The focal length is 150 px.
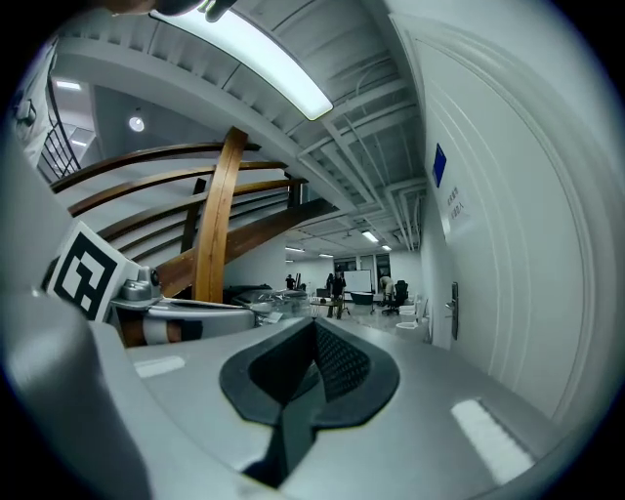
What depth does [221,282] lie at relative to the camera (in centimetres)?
70.2

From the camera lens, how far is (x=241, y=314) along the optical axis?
0.12 metres

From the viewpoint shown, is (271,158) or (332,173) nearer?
(271,158)

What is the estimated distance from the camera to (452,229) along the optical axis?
0.65m

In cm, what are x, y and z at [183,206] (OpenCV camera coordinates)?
(-72.8, -22.3, 63.9)

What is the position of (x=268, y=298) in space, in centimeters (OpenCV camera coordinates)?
(-37.4, 40.6, 110.5)

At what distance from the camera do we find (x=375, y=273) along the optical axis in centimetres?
478.3

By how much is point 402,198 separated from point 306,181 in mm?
1268

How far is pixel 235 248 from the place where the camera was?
94.6cm

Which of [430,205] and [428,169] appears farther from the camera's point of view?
[430,205]

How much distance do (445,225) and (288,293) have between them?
1.29 meters

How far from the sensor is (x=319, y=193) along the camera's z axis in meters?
1.91

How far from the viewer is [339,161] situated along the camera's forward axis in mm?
1285

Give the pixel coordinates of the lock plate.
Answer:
(455, 313)

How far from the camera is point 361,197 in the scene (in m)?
2.24

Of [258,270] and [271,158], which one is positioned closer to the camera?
[271,158]

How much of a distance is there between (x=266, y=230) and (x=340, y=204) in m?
1.41

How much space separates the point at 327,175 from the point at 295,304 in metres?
1.48
